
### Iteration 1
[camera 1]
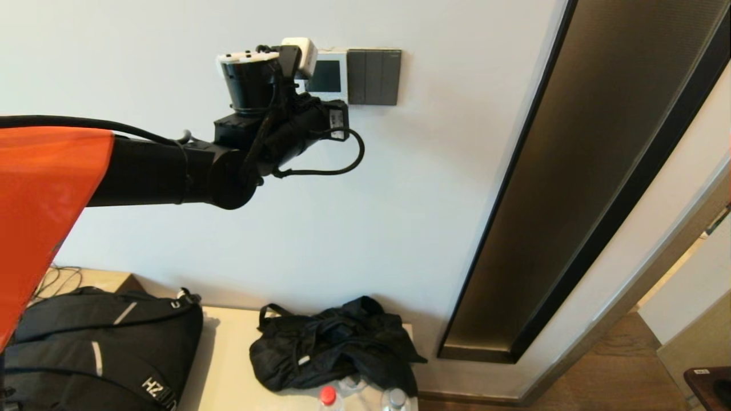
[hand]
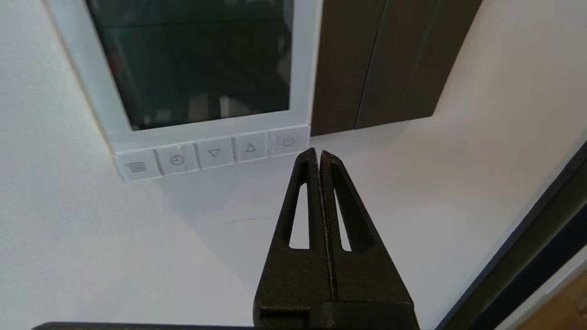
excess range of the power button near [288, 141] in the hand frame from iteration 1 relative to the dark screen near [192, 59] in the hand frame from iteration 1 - 0.037 m
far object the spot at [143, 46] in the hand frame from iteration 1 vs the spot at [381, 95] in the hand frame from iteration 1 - the spot at [381, 95] in the hand frame from iteration 1

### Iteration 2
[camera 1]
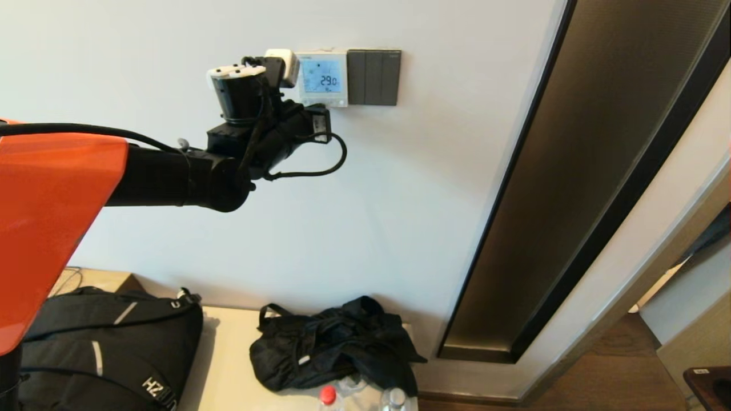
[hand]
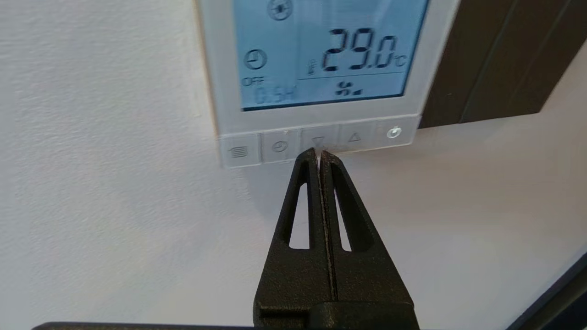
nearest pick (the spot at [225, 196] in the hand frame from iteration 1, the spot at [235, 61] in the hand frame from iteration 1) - the spot at [235, 61] in the hand frame from iteration 1
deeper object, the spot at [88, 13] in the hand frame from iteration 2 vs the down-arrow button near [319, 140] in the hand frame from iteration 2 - the down-arrow button near [319, 140] in the hand frame from iteration 2
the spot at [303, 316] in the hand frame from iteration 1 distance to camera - 0.068 m
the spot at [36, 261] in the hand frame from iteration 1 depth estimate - 0.161 m
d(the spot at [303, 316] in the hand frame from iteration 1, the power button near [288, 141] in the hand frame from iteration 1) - 0.093 m
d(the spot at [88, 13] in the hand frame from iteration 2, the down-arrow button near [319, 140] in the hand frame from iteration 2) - 0.089 m
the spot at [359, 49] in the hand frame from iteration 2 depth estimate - 0.107 m
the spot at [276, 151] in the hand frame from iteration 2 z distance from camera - 0.123 m
